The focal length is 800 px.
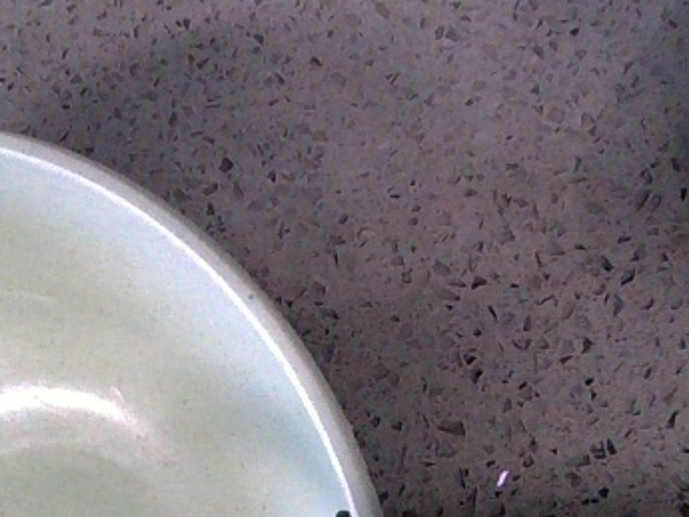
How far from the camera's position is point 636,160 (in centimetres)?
14.1

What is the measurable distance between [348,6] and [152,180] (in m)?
0.048

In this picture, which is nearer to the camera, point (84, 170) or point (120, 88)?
point (84, 170)

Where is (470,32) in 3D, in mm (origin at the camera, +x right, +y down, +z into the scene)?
(22, -40, 149)

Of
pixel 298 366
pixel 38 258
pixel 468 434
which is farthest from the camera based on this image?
pixel 468 434

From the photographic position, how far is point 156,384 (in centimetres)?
12.5

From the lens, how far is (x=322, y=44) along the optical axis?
15.2 cm

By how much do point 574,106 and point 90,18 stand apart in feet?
0.306

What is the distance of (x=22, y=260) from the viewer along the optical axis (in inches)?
4.43

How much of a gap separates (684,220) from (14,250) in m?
0.106

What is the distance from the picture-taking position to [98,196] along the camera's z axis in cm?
8.5

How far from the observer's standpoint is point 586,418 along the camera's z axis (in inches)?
5.16

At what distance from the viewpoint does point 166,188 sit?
0.149 meters

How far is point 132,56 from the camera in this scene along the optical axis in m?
0.156

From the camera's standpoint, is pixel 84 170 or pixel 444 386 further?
pixel 444 386

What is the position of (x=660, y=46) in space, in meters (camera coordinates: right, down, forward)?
(0.054, -0.036, 0.145)

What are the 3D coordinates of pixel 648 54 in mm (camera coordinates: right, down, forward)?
(52, -34, 145)

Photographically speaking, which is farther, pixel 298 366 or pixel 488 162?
pixel 488 162

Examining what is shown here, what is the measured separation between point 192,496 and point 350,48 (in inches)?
3.35

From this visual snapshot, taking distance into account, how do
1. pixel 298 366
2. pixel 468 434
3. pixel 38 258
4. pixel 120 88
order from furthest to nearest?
pixel 120 88 > pixel 468 434 > pixel 38 258 > pixel 298 366

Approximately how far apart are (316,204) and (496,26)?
0.045 m

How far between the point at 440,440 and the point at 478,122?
5.6 cm

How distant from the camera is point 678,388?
0.429ft
